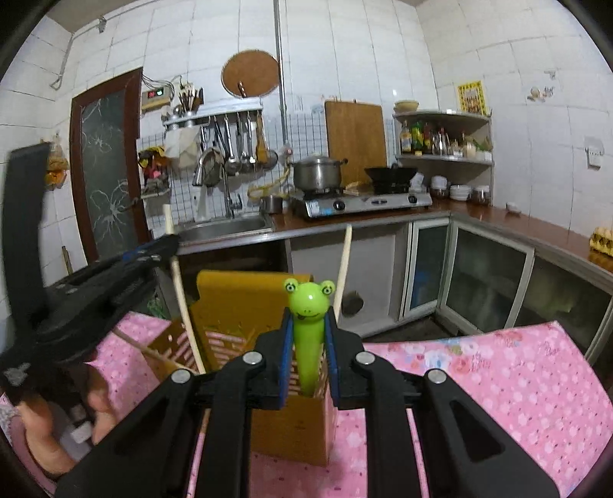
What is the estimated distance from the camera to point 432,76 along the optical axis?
1428 mm

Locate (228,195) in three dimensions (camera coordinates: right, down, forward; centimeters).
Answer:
(-43.1, -30.7, 122.8)

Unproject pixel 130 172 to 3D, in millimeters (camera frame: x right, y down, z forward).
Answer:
(-1133, -506, 1135)

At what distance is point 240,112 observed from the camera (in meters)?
1.156

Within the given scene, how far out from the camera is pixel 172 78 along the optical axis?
994 mm

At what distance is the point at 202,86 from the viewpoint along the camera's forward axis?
1087mm

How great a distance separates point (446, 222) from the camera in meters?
1.139

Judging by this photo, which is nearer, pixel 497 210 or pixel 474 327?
pixel 474 327

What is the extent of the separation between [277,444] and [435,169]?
6.345 feet

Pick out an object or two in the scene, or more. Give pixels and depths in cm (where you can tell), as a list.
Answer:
- pink patterned cloth (498,383)
- holder (238,307): 19.7 cm
- green frog-headed utensil (308,326): 10.5 cm

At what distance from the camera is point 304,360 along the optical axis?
0.106 meters

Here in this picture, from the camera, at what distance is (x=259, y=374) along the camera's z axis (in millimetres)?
71

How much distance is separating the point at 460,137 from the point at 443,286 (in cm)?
110.9

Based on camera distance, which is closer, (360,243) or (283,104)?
(360,243)

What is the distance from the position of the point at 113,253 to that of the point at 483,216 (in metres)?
2.373

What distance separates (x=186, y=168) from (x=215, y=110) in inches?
15.19

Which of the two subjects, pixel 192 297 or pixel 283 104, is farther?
pixel 283 104

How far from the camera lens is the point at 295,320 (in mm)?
107
